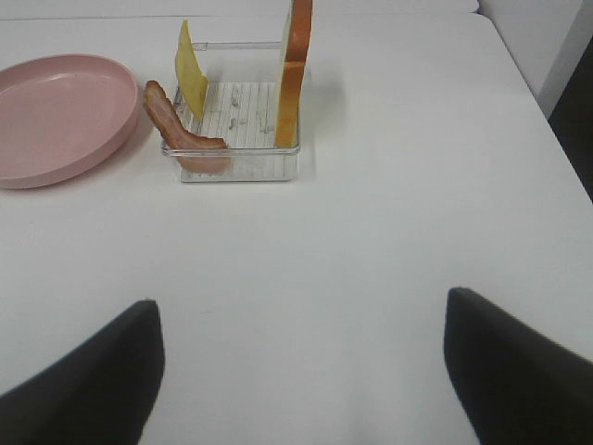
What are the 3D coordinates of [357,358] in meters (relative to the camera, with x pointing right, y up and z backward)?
(0.046, -0.116, -0.354)

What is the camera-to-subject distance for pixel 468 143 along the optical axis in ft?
1.662

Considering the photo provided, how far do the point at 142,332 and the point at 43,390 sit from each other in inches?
1.13

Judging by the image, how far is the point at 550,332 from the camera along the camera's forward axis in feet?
1.201

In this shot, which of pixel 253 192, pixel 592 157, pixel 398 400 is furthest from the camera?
pixel 592 157

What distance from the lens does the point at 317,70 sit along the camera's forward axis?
59.9cm

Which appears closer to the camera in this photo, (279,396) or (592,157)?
(279,396)

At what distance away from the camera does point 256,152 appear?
0.442 metres

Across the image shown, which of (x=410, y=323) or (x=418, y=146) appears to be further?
(x=418, y=146)

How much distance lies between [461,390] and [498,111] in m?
0.495

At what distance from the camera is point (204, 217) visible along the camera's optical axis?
0.447 metres

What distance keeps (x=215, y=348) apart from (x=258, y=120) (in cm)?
27.6

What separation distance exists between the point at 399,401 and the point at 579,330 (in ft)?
0.516

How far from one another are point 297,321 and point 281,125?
203 mm

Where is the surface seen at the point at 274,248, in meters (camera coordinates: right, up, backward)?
(-0.020, -0.039, -0.422)

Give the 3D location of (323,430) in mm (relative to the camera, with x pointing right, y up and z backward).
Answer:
(19, -155, -322)

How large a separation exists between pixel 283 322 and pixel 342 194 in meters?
0.149

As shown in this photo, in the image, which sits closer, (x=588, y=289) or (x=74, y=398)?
(x=74, y=398)

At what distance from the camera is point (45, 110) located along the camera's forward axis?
1.788ft

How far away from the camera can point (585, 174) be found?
0.542 m

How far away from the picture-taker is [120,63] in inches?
21.89

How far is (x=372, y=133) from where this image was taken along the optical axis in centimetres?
52.1

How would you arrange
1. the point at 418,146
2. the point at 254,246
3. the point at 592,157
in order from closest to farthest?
the point at 254,246 < the point at 418,146 < the point at 592,157
